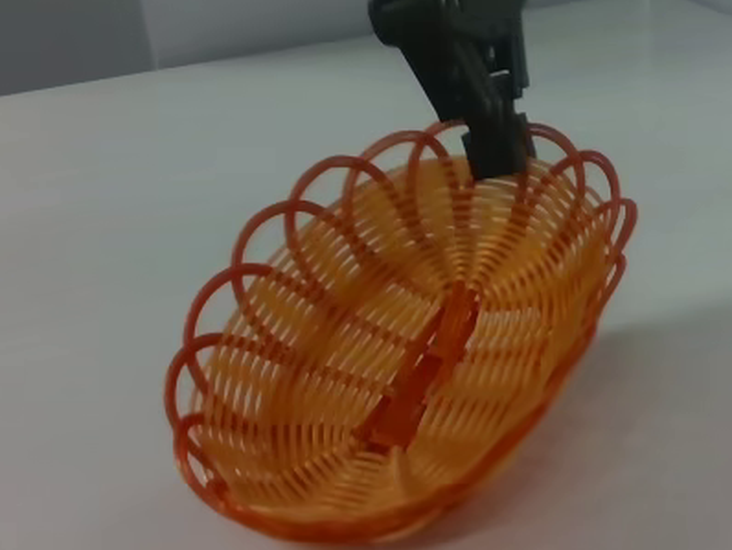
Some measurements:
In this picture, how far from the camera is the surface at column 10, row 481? Maybe 37.3 cm.
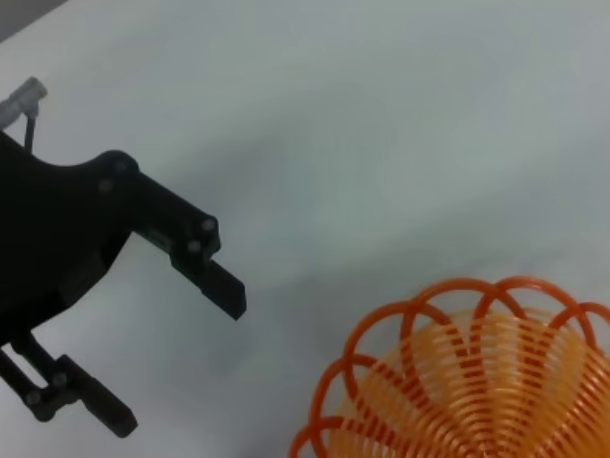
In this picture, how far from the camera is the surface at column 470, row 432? Maybe 32.6 cm.
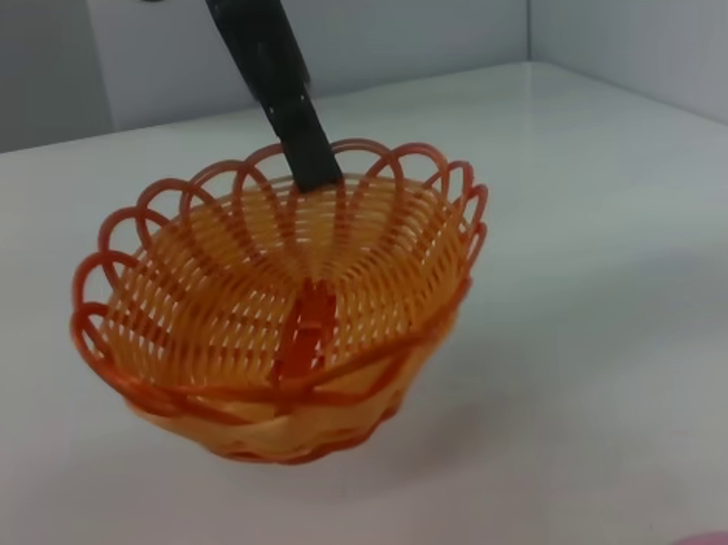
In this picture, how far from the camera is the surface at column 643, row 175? Maybe 59.0 cm.
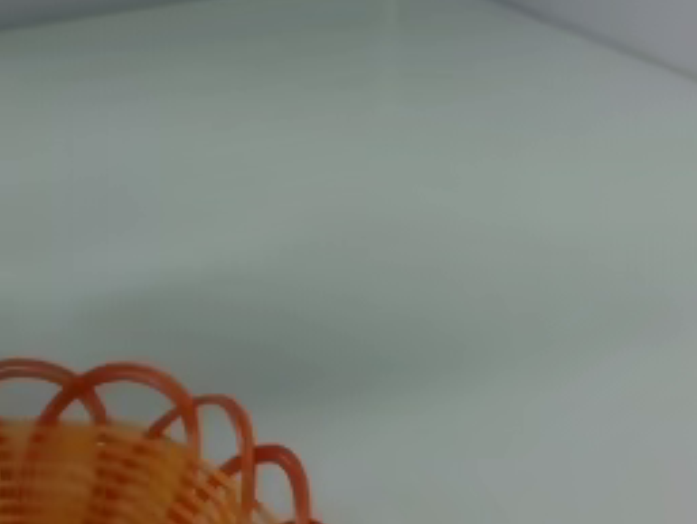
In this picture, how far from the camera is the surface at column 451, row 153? Maybe 64.2 cm.
